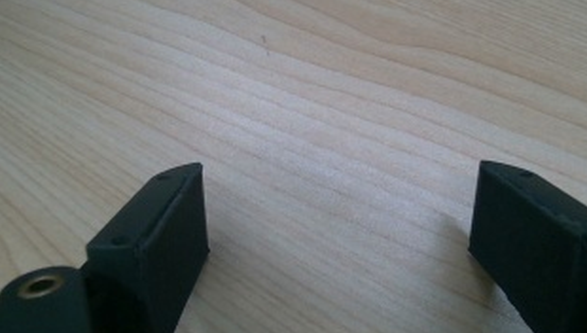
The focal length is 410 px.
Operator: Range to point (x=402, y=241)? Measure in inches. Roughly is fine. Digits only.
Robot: 4
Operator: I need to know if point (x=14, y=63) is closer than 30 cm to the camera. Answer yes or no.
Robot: yes
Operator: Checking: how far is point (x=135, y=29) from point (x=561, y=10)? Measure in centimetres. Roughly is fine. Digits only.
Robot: 15
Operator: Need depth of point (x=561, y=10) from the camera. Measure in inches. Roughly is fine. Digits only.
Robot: 6
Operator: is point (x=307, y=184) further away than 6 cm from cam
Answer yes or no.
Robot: yes
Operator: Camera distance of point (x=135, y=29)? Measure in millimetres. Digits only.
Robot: 145
